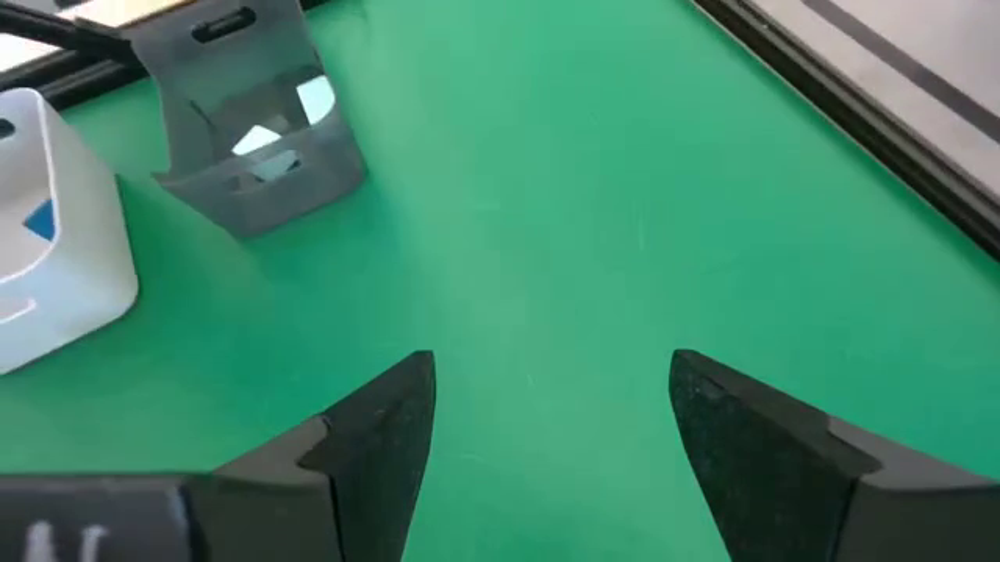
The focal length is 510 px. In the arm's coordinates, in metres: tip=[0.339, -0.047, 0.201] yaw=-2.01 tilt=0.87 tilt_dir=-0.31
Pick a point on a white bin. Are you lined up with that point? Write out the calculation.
White bin: at (57, 248)
Spot straight below the gripper: (577, 487)
Error right in the image ≈ -0.307 m
Error up in the image ≈ 0.132 m
Image right, in the arm's axes = (cos(yaw), sin(yaw)) = (cos(-2.01), sin(-2.01)) = (-0.425, -0.905)
Image up, in the arm's axes = (-sin(yaw), cos(yaw)) = (0.905, -0.425)
Move = error right · image right + error up · image up = -0.307 · (-0.425, -0.905) + 0.132 · (0.905, -0.425) = (0.250, 0.222) m
Target = tip + move = (0.339, -0.047) + (0.250, 0.222) = (0.589, 0.175) m
Distance to move = √(0.250² + 0.222²) = 0.334 m
Lined up (within 0.02 m)? 0.334 ≥ 0.02, so no
